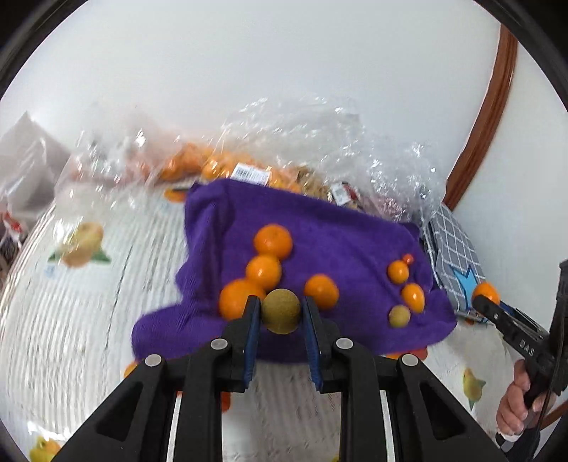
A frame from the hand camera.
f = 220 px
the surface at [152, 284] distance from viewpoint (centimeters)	17.6
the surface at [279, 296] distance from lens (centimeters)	11.5
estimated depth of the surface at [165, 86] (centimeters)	27.6
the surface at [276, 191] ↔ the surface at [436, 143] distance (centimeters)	53.2
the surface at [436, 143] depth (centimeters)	46.0
